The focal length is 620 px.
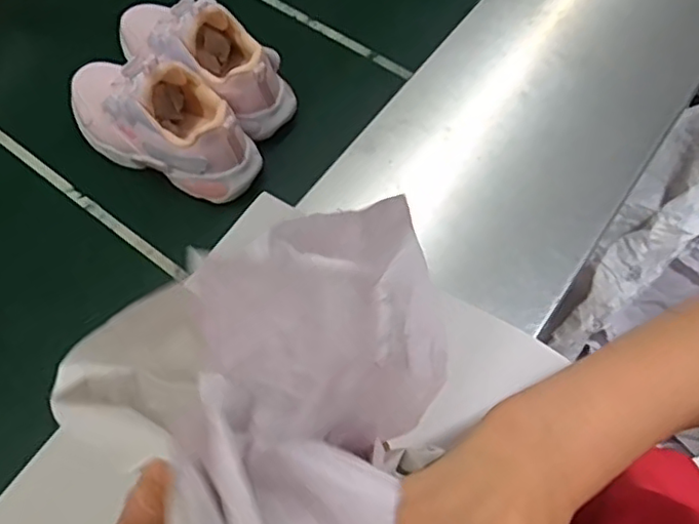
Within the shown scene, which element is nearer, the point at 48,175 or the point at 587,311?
the point at 48,175

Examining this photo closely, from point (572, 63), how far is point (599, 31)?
54 millimetres

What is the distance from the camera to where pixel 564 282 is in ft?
1.712

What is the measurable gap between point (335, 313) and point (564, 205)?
1.356ft

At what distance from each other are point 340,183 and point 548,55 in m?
0.259

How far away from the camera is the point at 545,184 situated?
1.877 ft

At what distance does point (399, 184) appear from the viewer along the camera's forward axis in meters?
0.574

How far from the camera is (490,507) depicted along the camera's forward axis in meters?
0.235

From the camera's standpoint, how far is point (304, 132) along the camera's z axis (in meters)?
0.634

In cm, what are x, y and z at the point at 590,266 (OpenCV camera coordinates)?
(29.6, 0.5, 76.9)

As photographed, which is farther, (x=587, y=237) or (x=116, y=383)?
(x=587, y=237)

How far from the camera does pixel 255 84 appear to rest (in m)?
0.573

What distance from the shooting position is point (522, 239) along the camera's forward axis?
1.793 ft

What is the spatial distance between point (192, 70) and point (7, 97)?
37.4 centimetres

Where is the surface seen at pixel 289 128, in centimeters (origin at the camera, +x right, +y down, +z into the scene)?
(-6.2, -13.8, 64.0)

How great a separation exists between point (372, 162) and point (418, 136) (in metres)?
0.053

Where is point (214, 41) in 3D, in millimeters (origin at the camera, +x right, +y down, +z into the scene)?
(-135, -220, 613)

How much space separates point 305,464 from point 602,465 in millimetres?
141

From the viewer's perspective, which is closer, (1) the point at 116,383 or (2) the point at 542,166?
(1) the point at 116,383

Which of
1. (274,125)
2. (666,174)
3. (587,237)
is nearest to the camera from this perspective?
(587,237)

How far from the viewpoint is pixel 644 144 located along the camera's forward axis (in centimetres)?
58.6

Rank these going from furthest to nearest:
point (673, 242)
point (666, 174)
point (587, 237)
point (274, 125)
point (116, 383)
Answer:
point (666, 174)
point (673, 242)
point (274, 125)
point (587, 237)
point (116, 383)

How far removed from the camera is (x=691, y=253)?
2.455ft
